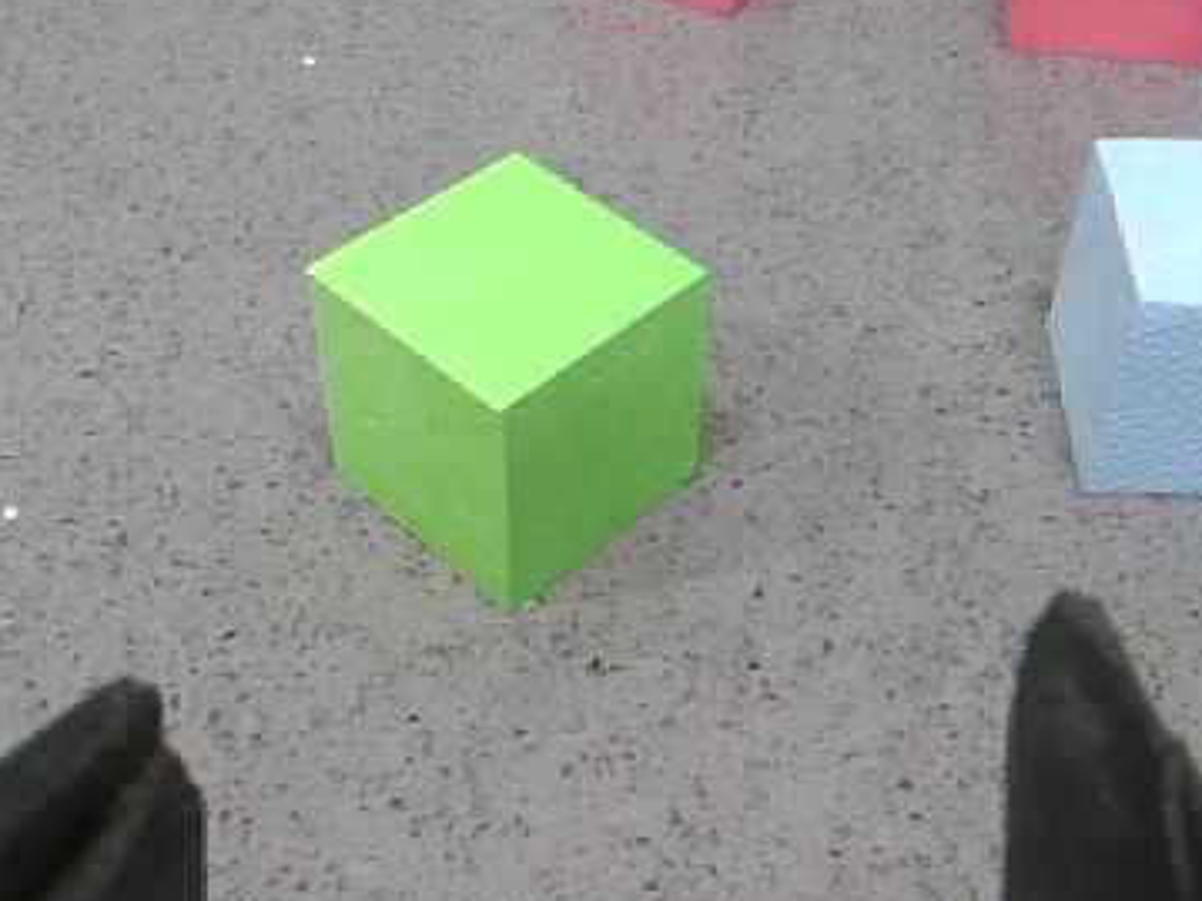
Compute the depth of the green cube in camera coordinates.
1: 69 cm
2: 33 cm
2
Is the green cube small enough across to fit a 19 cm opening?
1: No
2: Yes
2
